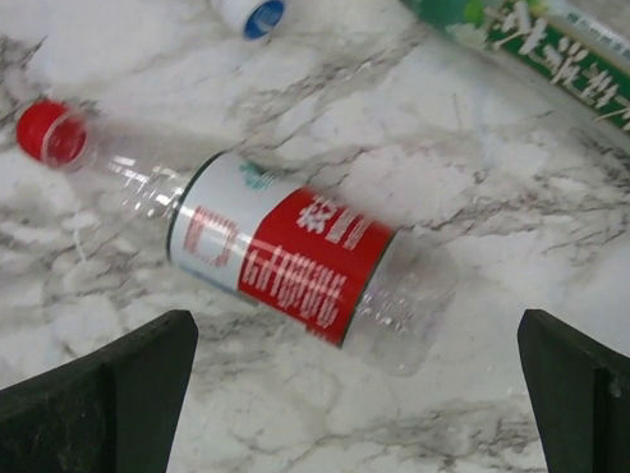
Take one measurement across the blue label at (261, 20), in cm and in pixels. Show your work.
Real size ≈ 2.4 cm
Edge pixels: (246, 37), (281, 1)
Size in the image = sqrt((281 - 246)^2 + (37 - 1)^2) = 50 px
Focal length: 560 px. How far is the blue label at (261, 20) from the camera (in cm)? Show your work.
Distance = focal length * real size / size in the image = 560 * 2.4 / 50 = 26.9 cm
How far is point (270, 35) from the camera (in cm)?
29.8
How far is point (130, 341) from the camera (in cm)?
11.8
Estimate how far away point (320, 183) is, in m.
0.298
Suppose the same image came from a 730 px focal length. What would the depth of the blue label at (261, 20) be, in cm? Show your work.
Distance = focal length * real size / size in the image = 730 * 2.4 / 50 = 35.0 cm
